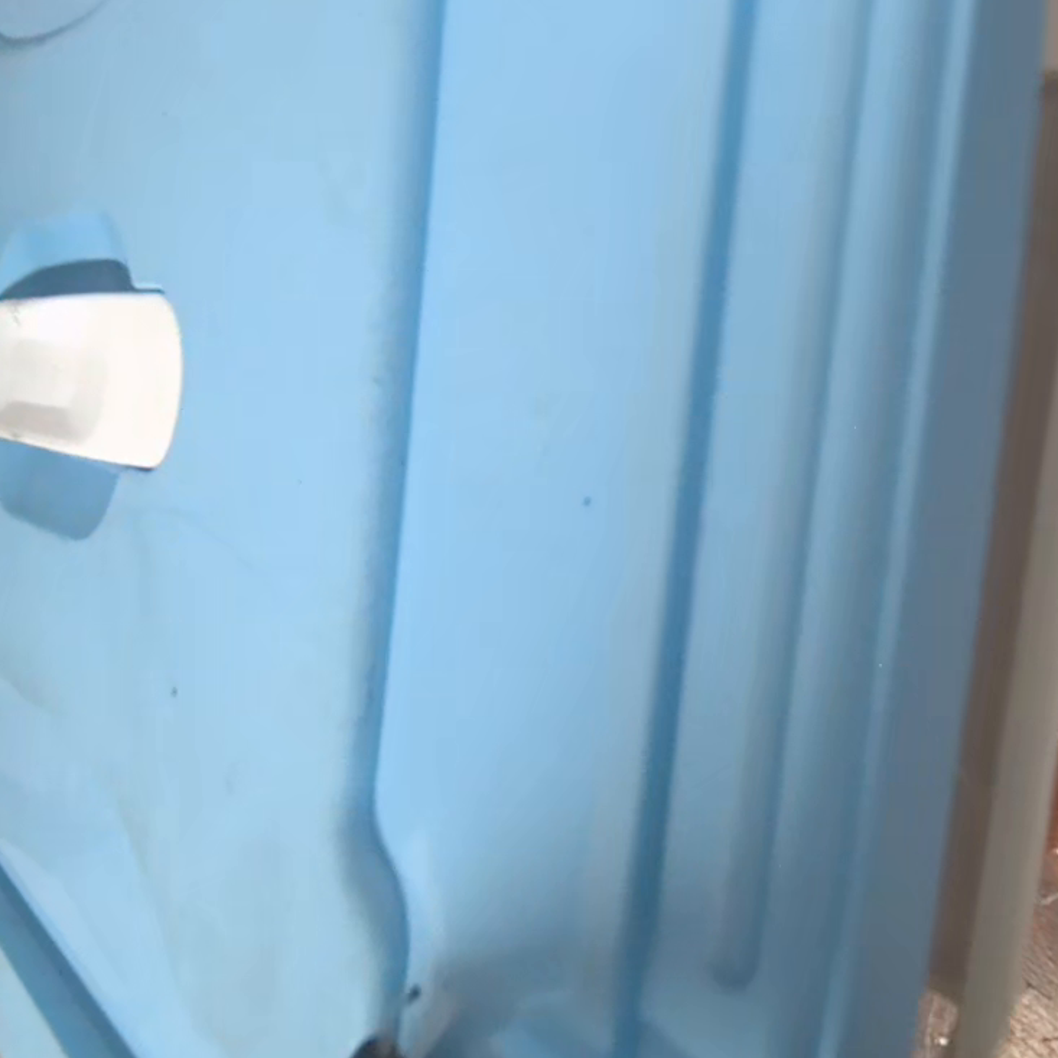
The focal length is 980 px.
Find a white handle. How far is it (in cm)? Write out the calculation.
Position in the image: (72, 380)
Edges: (67, 455), (83, 294)
Size in pixels = √((83 − 67)² + (455 − 294)²) = 162 px
True size ≈ 2.7 cm
Distance from the camera = focal length × true size / size in pixels = 980 × 2.7 / 162 = 16.3 cm
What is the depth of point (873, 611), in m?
0.067
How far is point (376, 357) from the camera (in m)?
0.108
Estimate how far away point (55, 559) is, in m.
0.185
